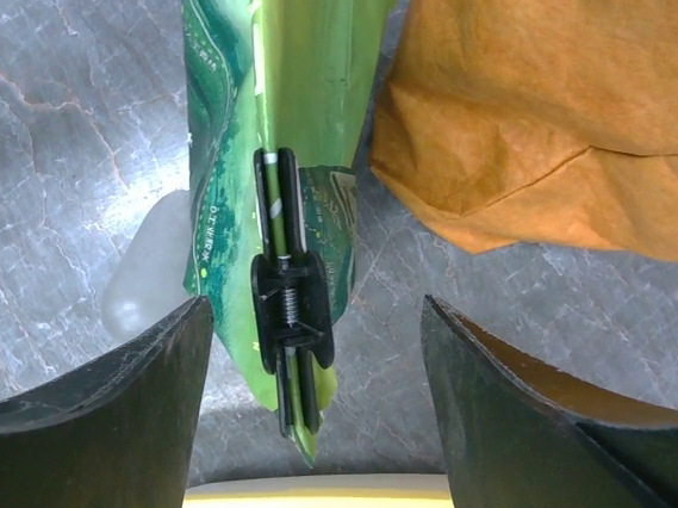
- Given the gripper's current pointing direction, how far ahead of the fingertips is the green bag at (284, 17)?
[A] 88 millimetres
[B] 28 millimetres
[C] 60 millimetres
[D] 41 millimetres
- A
- If we only count the gripper's forward direction, how far is the black clip from the fingertips?
[A] 27 millimetres
[B] 14 millimetres
- B
- Tell me the sideways distance I'd have to cover to line up with the black clip.
- Left 9 millimetres
- Please check if the fingers are aligned to the green bag within 30 millimetres.
[A] Yes
[B] No
- B
